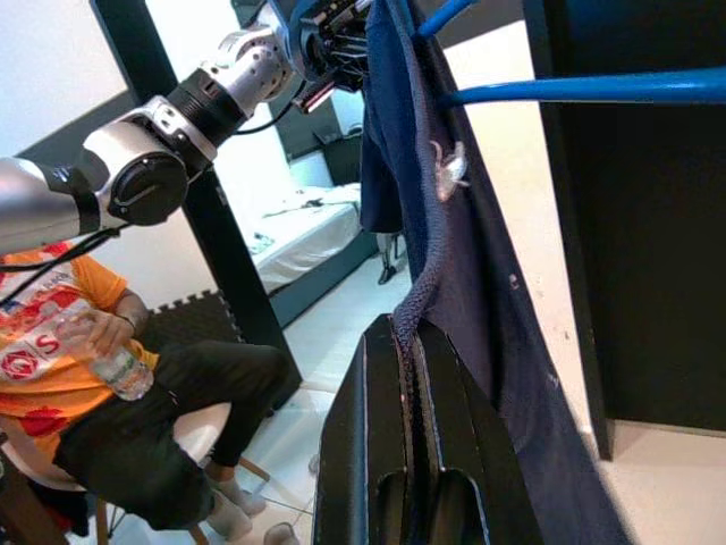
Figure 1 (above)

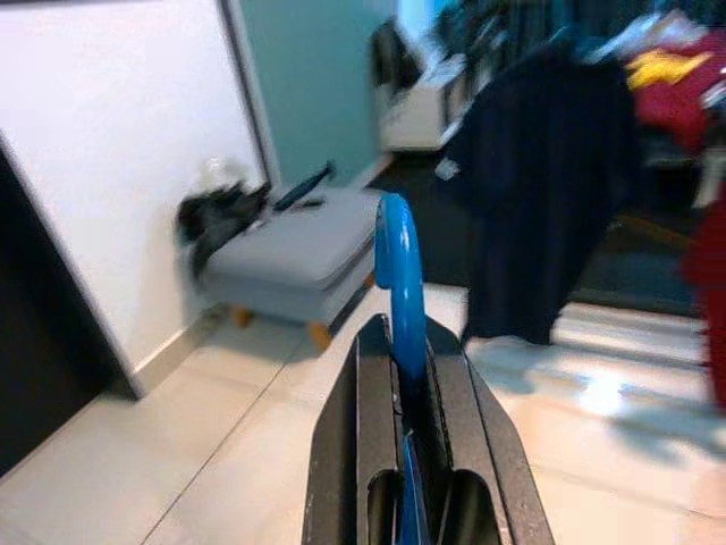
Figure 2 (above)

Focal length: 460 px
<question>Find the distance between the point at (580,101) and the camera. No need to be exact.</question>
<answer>0.83 m</answer>
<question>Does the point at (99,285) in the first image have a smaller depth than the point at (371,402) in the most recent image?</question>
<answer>no</answer>
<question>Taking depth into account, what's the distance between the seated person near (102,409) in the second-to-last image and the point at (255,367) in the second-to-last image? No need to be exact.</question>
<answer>0.34 m</answer>
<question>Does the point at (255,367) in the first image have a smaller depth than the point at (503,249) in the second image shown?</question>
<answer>no</answer>
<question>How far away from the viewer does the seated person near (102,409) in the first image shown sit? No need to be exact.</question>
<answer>0.97 m</answer>
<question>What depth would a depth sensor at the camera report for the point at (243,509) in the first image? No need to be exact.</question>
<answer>1.25 m</answer>
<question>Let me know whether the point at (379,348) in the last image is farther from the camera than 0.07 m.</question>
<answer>yes</answer>
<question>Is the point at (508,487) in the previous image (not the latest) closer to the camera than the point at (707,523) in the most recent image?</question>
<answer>yes</answer>
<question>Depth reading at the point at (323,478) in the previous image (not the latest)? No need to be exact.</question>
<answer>0.07 m</answer>
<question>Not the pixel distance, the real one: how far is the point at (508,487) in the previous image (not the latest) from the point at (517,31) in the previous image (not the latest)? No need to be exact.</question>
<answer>0.93 m</answer>
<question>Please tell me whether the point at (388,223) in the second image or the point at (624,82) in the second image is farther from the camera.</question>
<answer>the point at (624,82) in the second image</answer>
